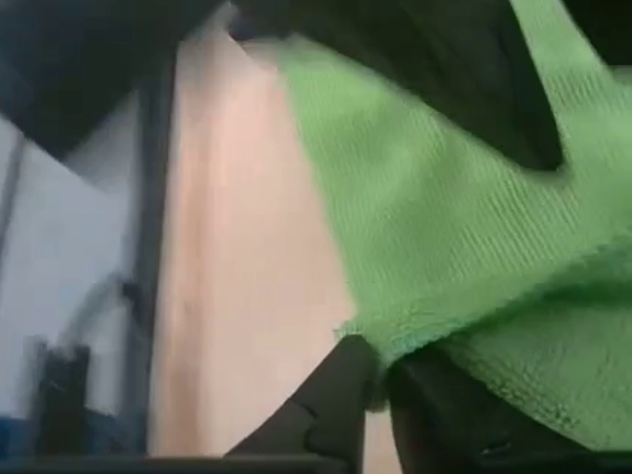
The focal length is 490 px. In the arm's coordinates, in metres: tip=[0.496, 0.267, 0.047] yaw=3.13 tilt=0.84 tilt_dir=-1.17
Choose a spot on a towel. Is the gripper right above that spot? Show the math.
Towel: at (603, 282)
Spot straight below the gripper: (375, 350)
Gap right in the image: about 0.053 m
Gap up in the image: about 0.025 m
Image right, in the arm's axes = (cos(yaw), sin(yaw)) = (cos(3.13), sin(3.13)) = (-1.000, 0.012)
Image up, in the arm's axes = (-sin(yaw), cos(yaw)) = (-0.012, -1.000)
Move = gap right * image right + gap up * image up = 0.053 * (-1.000, 0.012) + 0.025 * (-0.012, -1.000) = (-0.053, -0.024) m
Target = tip + move = (0.496, 0.267) + (-0.053, -0.024) = (0.443, 0.243) m
Length of the move = sqrt((-0.053)^2 + (-0.024)^2) = 0.058 m
Lined up (within 0.02 m)? 0.058 >= 0.02, so no
